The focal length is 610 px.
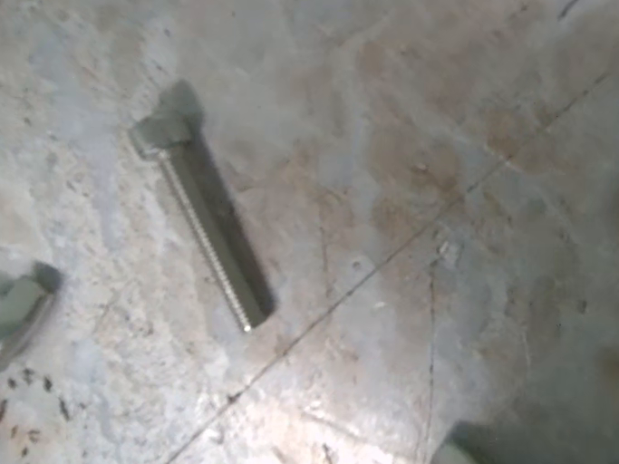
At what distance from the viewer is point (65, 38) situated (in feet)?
0.39

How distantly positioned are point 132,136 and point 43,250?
2.7 cm

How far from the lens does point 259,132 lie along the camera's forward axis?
106 mm

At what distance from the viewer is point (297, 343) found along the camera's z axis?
0.11m

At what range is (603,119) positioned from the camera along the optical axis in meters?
0.08

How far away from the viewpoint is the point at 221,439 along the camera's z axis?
117mm

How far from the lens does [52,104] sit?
0.12 meters

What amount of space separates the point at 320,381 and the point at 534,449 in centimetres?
3.7

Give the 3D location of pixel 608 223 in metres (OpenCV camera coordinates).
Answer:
(0.045, -0.001, 0.086)

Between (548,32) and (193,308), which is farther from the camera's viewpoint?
(193,308)

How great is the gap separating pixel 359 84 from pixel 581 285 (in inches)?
1.82

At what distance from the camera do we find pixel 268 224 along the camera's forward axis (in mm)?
108

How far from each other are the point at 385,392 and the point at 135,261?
4.9 cm

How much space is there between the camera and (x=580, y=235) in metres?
0.09

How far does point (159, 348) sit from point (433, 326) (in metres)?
0.05

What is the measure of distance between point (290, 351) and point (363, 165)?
0.03 meters

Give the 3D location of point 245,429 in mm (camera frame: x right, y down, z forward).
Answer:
(-9, 31, 115)

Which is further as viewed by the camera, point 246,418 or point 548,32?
point 246,418

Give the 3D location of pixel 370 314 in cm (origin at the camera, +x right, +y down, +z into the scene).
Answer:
(1.1, 1.2, 10.3)

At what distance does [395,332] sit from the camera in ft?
0.34
